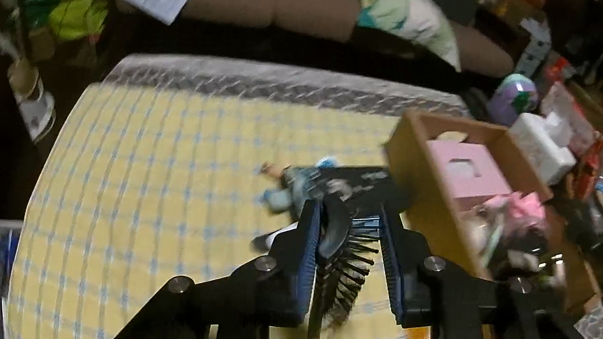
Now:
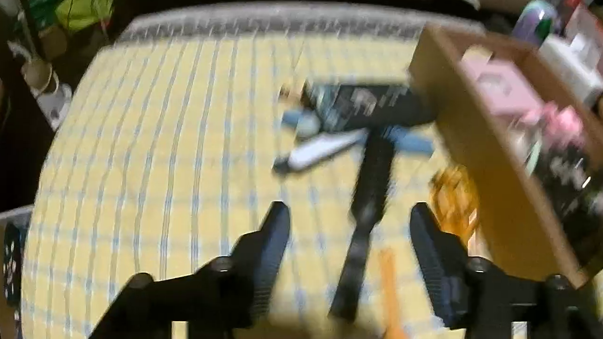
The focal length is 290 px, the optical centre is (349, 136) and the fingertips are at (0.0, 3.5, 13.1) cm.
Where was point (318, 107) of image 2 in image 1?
[298, 192]
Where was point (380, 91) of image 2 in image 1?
[357, 177]
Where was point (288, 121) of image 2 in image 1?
[267, 199]
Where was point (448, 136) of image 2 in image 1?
[415, 218]
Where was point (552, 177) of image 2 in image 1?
[509, 262]
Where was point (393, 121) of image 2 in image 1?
[366, 210]
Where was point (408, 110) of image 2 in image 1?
[381, 195]
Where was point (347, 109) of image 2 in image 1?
[324, 196]
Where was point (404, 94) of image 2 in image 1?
[379, 178]
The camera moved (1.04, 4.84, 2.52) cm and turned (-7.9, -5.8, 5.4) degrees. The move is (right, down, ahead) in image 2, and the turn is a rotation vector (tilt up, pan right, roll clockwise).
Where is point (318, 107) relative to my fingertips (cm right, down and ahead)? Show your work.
In image 1: (298, 192)
Lens distortion: small
With the camera's turn undone = (298, 192) rotated by (7.9, 5.8, -5.4) degrees = (332, 154)
Parallax in y = 154 - 107 = 47 px
Pixels from centre = 154 - 136 = 18 px
Depth = (focal length * move down - pixels from centre * move ahead) / parallax = (290 * 4.84 - 18 * 2.52) / 47 = (1403.6 - 45.36) / 47 = 1358.24 / 47 = 28.9 cm
Right of the camera = (x - centre x) * depth / focal length = (318 - 349) * 28.9 / 290 = -3.1 cm
Down from the camera = (y - centre y) * depth / focal length = (107 - 136) * 28.9 / 290 = -2.9 cm
Offset = (right, down, depth) - fingertips = (-3.1, -2.9, 28.9) - (0.0, 3.5, 13.1) = (-3.1, -6.4, 15.8) cm
Between the fingers? no
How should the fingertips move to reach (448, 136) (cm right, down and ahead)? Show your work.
In image 1: (415, 218)
Lens distortion: too large to triangulate
Estimated depth ~ 33.7 cm
Right of the camera ~ 12.0 cm
Down from the camera ~ -0.1 cm
Offset = (right, down, depth) - fingertips = (12.0, -0.1, 33.7) - (0.0, 3.5, 13.1) = (12.0, -3.6, 20.6) cm
Between the fingers? no
